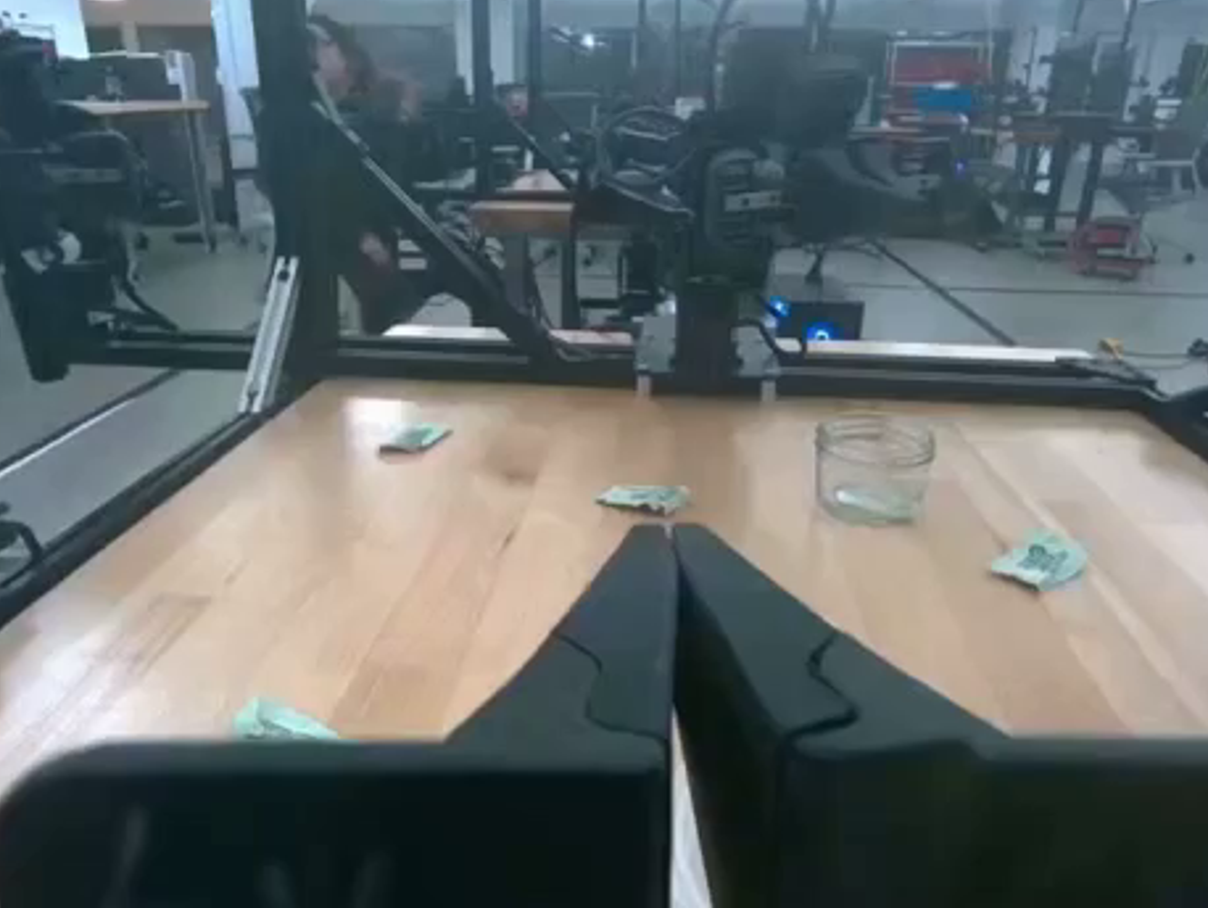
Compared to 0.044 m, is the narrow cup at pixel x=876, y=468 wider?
yes
